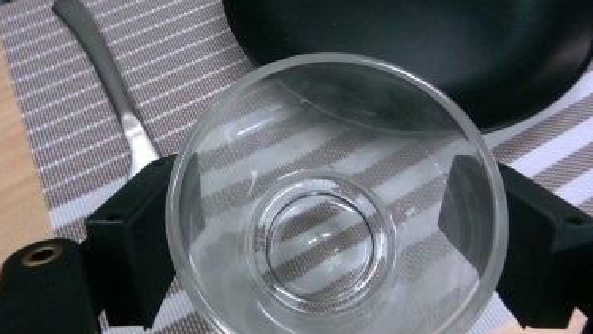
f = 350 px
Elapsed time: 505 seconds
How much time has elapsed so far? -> 505 seconds have elapsed.
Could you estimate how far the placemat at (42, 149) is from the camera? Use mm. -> 187 millimeters or so.
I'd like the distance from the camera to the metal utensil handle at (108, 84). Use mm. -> The depth is 194 millimeters.
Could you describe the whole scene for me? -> A clear, round glass vessel is positioned between two black gripper fingers, seen from above. Beneath it is a grey and white striped placemat on a light wooden surface. A black dish sits behind the glass, and a utensil with a grey handle lies to the left.
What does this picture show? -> It shows a clear glass container between black gripper fingers, above a striped placemat with a black dish and a utensil on it.
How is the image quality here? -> Somewhat soft and grainy, but clear enough
